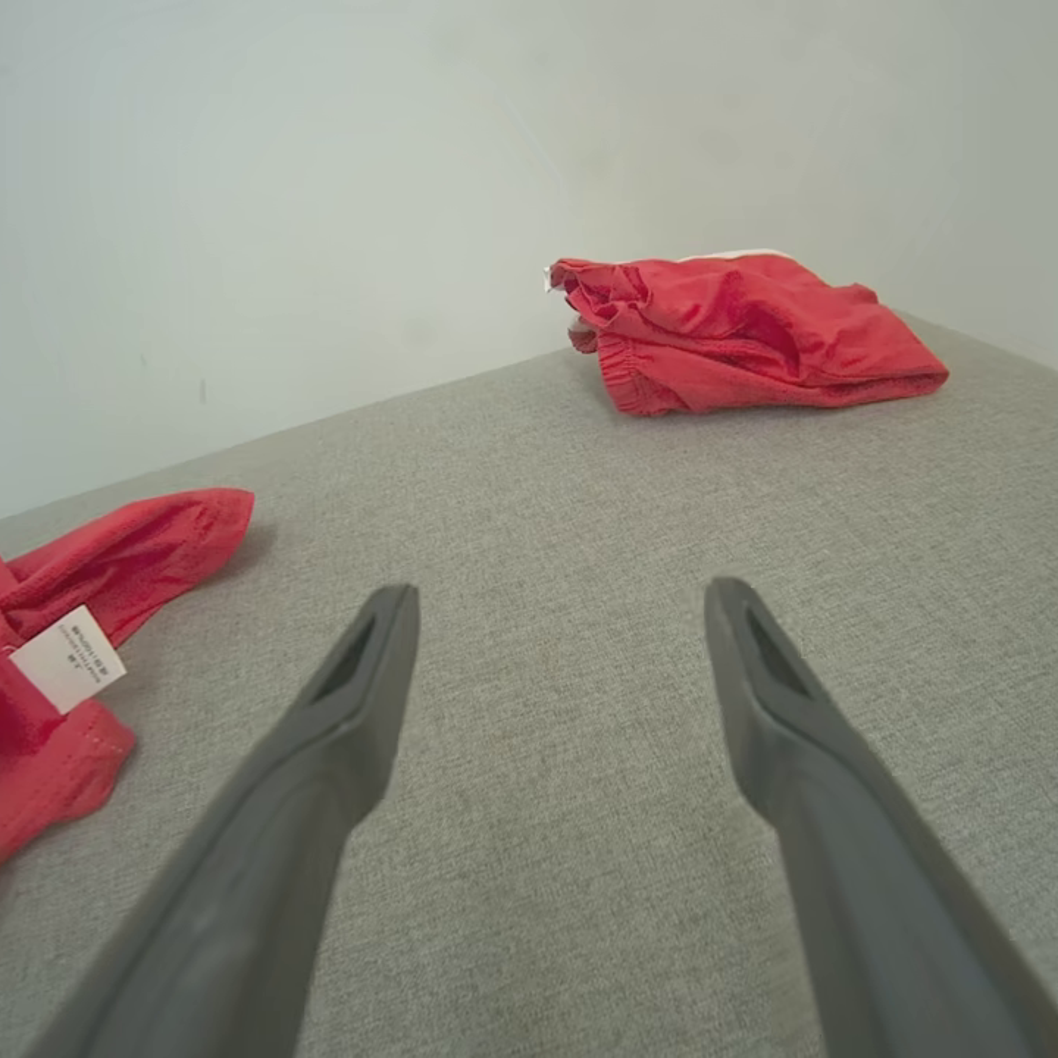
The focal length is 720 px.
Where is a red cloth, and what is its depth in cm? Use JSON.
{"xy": [720, 332], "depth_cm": 32.1}
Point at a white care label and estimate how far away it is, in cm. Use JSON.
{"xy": [66, 659], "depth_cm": 22.7}
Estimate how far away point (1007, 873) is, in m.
0.16
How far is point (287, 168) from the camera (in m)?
0.53
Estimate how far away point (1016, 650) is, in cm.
20.5
